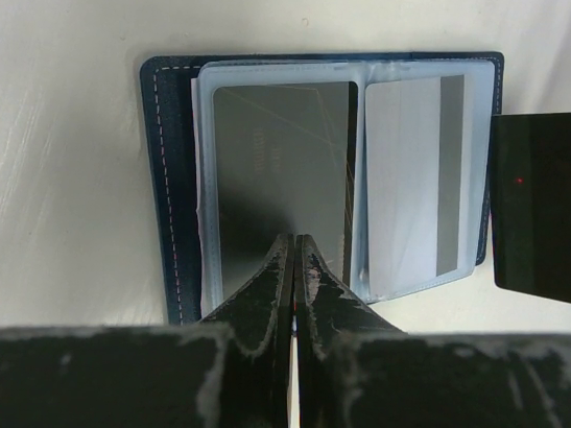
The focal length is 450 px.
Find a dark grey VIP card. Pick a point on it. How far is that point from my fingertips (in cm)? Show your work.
Where the fingertips would meet: pixel (295, 245), depth: about 14.9 cm
Dark grey VIP card: pixel (560, 151), depth: about 18.1 cm
Ahead = object depth - fingertip depth = 18.1 - 14.9 = 3.2 cm
Right of the fingertips: about 10.6 cm
Down from the fingertips: about -3.4 cm
Total distance = sqrt(ahead^2 + right^2 + down^2) = sqrt(3.2^2 + 10.6^2 + (-3.4)^2) = 11.6 cm
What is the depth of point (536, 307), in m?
0.280
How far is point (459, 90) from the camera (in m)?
0.179
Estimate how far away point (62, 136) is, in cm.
11.8
